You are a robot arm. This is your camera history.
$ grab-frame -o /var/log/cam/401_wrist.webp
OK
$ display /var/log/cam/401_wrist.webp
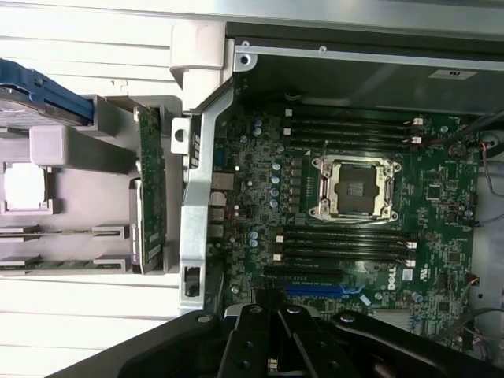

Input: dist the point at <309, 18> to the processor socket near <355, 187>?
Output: My estimate is 8.1 inches.
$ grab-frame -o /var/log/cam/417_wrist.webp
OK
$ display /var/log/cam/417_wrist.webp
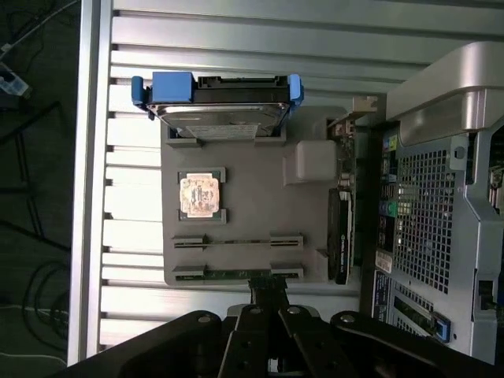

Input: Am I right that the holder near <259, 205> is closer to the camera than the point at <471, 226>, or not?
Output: No
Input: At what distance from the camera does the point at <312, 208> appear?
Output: Roughly 14.2 inches from the viewpoint.
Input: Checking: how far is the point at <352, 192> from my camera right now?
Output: 11.4 inches, roughly.
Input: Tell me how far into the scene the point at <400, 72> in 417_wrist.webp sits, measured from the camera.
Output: I'd estimate 14.6 inches.
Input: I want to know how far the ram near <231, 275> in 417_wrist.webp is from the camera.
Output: Somewhere near 13.7 inches.
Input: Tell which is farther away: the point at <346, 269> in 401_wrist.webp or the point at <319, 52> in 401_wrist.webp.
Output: The point at <346, 269> in 401_wrist.webp is the more distant one.
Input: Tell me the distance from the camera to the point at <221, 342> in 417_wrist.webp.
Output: Looks like 3.9 inches.
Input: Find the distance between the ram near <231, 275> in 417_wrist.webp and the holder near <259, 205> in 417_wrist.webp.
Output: 3.4 inches
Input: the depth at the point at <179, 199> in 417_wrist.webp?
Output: I'd say 13.6 inches.
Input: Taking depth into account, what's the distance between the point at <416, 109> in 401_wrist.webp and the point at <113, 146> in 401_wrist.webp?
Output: Roughly 13.0 inches in a straight line.
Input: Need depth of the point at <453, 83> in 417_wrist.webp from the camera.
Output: I'd say 8.4 inches.
